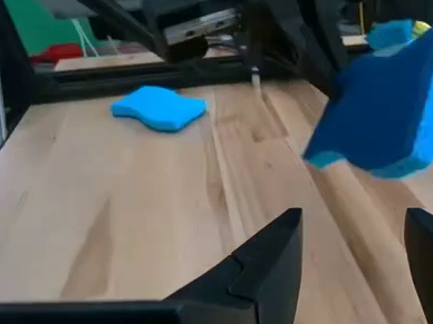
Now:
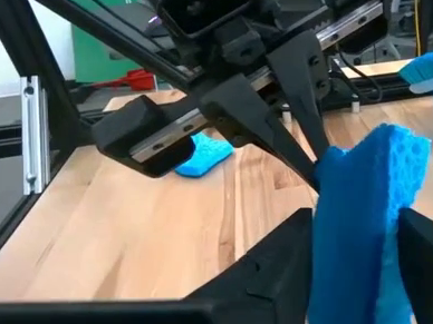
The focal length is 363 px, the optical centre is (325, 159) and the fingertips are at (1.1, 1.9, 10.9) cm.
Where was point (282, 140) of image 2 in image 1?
[313, 46]
